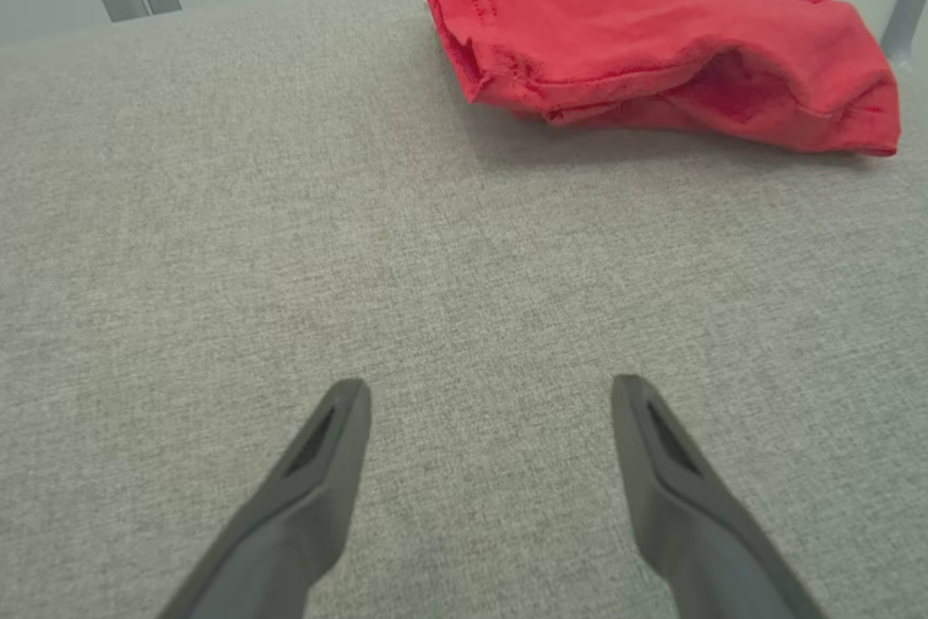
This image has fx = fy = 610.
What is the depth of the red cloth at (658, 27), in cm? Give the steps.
Physical size ≈ 16.0 cm
Edge pixels: (430, 3), (881, 51)
Size in the image = √((881 − 430)² + (51 − 3)²) = 454 px
Depth = focal length × physical size ÷ size in the image = 610 × 16.0 ÷ 454 = 21.5 cm
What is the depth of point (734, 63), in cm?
19.4
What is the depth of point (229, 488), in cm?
14.6
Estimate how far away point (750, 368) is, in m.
0.163
